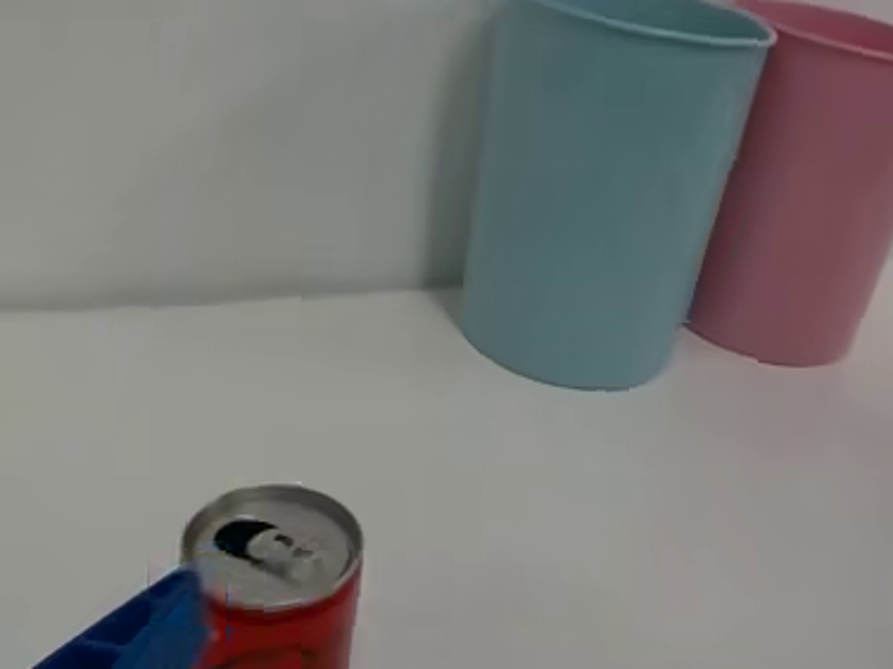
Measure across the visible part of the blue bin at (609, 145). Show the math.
Real size ≈ 14.6 cm
Edge pixels: (486, 146), (714, 219)
Size in the image = √((714 − 486)² + (219 − 146)²) = 239 px
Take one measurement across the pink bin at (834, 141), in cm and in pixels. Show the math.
Real size ≈ 26.4 cm
Edge pixels: (782, 365), (856, 14)
Size in the image = √((856 − 782)² + (365 − 14)²) = 359 px
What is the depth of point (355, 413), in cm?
51.9
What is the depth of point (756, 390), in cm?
62.8
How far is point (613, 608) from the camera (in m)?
0.41
